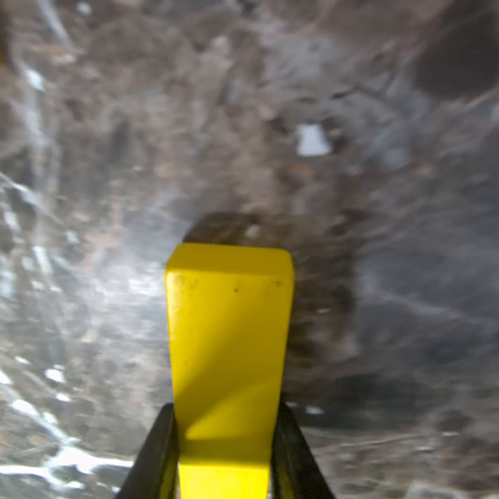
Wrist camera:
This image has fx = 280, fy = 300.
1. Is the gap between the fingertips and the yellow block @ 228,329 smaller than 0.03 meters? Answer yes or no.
no
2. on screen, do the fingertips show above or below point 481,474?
above
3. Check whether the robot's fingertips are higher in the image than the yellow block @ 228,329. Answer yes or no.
no
